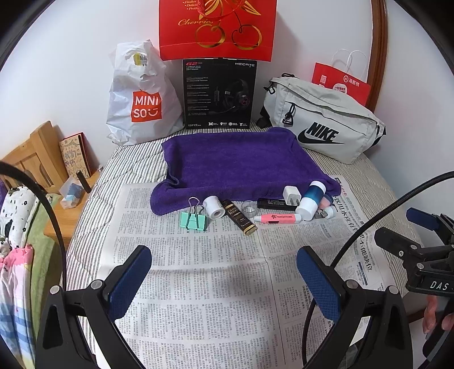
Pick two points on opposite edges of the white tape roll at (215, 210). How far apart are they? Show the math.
Real size ≈ 4.1 cm
Edge pixels: (207, 197), (219, 218)
Apparent size = √((219 − 207)² + (218 − 197)²) = 24 px
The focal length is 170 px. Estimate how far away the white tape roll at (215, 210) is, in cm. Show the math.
Depth = focal length × real size / apparent size = 170 × 4.1 / 24 = 29.0 cm
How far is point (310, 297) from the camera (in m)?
0.20
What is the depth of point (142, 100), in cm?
36.8
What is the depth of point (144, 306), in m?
0.19
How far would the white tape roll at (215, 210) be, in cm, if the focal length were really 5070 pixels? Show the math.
Depth = focal length × real size / apparent size = 5070 × 4.1 / 24 = 866.1 cm
